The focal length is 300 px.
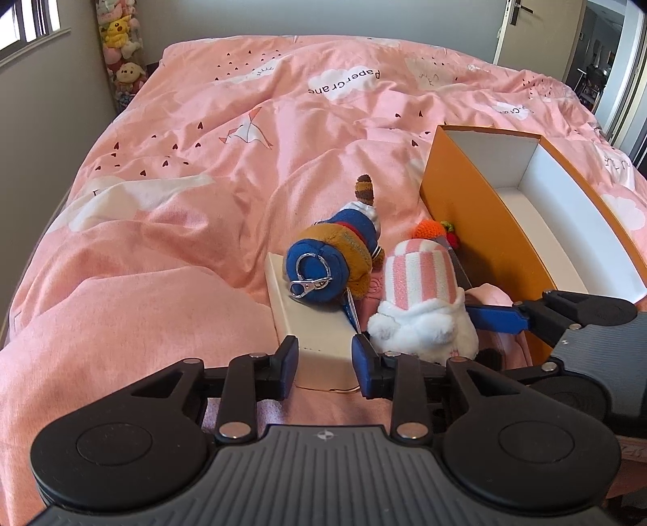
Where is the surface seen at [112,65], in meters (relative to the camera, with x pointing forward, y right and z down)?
(1.144, -1.265, -1.225)

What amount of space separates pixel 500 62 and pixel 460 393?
2289mm

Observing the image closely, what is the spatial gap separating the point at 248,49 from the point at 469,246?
909mm

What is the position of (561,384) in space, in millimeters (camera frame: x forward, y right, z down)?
(89, 97, 46)

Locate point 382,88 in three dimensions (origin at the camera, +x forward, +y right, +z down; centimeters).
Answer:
(55.2, 12.3, -38.7)

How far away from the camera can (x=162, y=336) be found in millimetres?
136

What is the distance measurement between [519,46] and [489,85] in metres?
1.264

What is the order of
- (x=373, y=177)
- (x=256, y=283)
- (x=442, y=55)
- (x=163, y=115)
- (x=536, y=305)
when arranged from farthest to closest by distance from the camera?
(x=442, y=55) → (x=163, y=115) → (x=373, y=177) → (x=256, y=283) → (x=536, y=305)

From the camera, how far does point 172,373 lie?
0.082m

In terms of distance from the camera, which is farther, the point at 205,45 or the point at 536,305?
the point at 205,45

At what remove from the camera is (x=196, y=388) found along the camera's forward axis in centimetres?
7.9

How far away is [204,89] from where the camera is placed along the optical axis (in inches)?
22.46

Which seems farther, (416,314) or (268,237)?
(268,237)

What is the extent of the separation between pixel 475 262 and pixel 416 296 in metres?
0.161

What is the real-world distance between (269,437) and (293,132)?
448 millimetres

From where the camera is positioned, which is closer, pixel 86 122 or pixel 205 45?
pixel 205 45

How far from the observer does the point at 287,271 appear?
22.5 cm

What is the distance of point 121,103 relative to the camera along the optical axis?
135.8 cm

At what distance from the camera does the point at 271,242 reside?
319 millimetres

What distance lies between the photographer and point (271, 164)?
0.399 meters

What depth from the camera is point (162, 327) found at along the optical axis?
14.0cm

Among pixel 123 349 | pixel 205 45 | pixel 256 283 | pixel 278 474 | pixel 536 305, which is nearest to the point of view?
pixel 278 474

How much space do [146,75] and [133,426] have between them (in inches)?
82.58
